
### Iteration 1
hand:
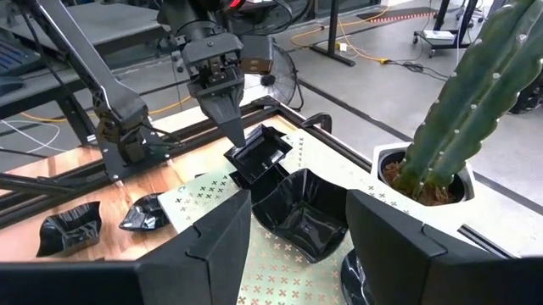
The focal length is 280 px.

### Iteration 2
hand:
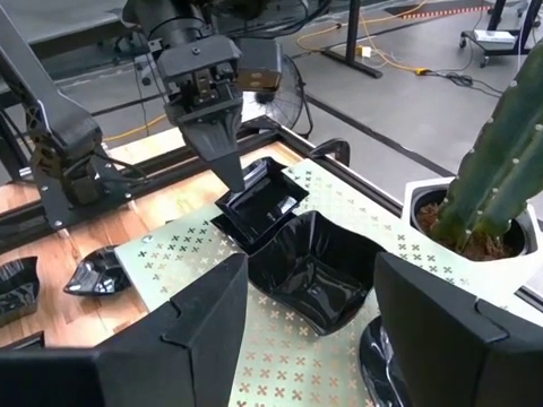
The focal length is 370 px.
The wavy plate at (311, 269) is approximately 0.09 m in width.
